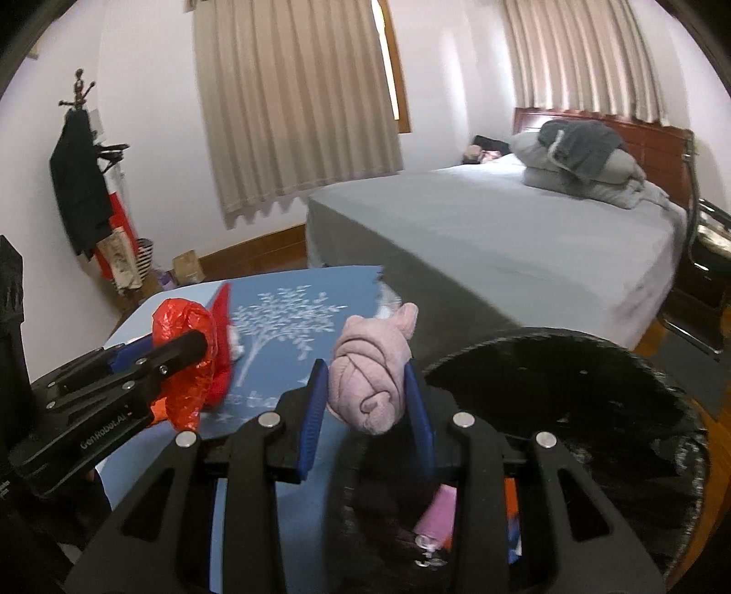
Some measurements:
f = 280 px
How much depth separates the black trash bag at (570,393) from the spot at pixel (272,180)? Answer: About 1.628 metres
How far off is the knotted pink cloth at (372,370) from whoever took this picture? Answer: About 0.107 metres
the depth at the spot at pixel (535,285)? Answer: About 0.434 metres
am i right that the spot at pixel (223,291) is further from camera than the spot at pixel (385,148)
Yes or no? Answer: No
distance the knotted pink cloth at (372,370) and the black trash bag at (570,393) Answer: About 0.264 metres
Tell me the depth offset from the spot at pixel (442,431) to the spot at pixel (533,182). Answer: About 1.144 metres
The spot at pixel (324,429) is less than 0.14 metres from camera, true? Yes or no? Answer: No
